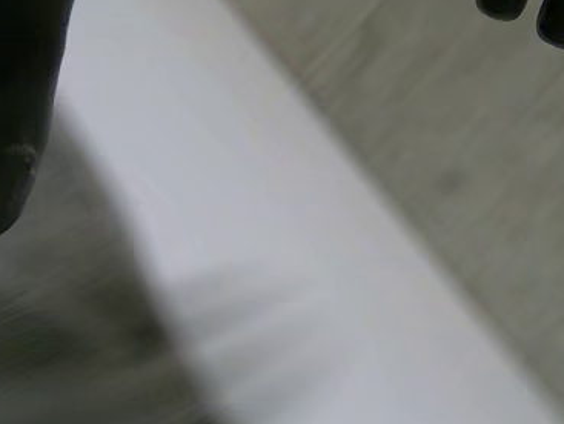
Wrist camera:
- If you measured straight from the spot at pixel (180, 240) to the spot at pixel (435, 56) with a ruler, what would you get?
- 37.7 cm
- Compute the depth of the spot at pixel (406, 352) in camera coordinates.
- 49.0 cm
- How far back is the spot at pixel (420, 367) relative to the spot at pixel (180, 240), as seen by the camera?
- 9.1 cm
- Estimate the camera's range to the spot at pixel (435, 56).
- 63.2 cm
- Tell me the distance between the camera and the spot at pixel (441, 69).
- 63.0 cm
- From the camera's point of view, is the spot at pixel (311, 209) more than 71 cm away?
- no
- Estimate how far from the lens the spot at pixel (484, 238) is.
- 62.4 cm
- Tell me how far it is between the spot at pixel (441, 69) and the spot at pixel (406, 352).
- 30.8 cm
